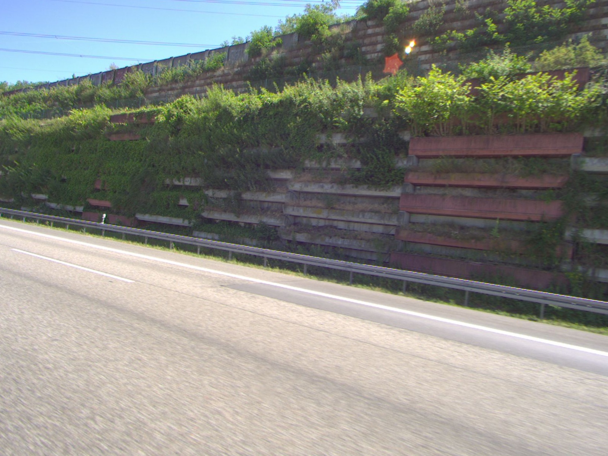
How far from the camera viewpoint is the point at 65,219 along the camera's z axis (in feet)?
93.0

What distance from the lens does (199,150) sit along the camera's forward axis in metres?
23.1

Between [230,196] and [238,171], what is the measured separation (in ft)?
4.76

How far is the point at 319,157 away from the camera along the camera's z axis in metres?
19.0

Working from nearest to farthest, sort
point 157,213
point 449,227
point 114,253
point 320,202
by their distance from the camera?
point 114,253 < point 449,227 < point 320,202 < point 157,213

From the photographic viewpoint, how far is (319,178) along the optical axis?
1873cm

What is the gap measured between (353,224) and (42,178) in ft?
92.0

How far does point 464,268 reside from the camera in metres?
14.7

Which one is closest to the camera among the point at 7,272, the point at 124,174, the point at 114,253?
the point at 7,272

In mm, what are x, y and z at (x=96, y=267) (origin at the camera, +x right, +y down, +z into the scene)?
(-5661, 1039, 10084)

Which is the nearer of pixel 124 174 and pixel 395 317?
pixel 395 317

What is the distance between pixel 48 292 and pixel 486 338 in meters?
8.21

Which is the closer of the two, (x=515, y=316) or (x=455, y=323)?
(x=455, y=323)

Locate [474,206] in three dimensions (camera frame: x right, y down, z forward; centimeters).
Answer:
(675, -79, 1507)

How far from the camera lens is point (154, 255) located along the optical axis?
1540 centimetres

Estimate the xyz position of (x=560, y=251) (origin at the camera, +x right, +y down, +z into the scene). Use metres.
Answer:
(8.99, 0.79, 13.37)

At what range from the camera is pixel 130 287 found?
7.86 m

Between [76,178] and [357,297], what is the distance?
28.0 metres

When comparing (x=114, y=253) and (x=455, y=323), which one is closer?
(x=455, y=323)

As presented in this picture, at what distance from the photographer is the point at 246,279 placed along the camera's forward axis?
11.5m

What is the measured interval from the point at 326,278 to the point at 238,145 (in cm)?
1059

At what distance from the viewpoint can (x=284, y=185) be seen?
20313mm

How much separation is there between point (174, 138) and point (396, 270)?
16984 millimetres
